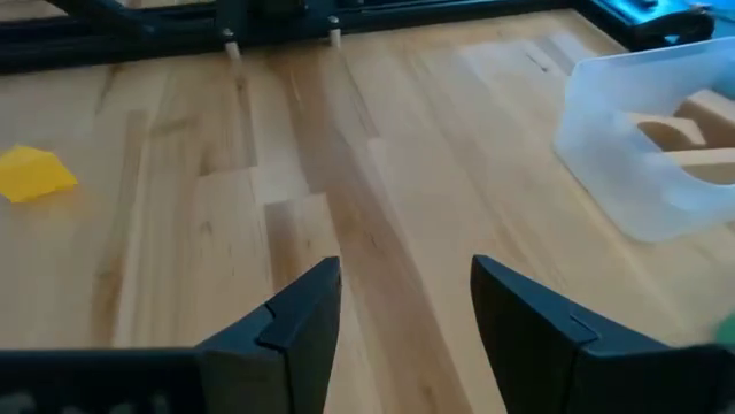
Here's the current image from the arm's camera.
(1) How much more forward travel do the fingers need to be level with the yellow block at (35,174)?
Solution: Roughly 146 mm
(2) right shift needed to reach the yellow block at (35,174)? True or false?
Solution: False
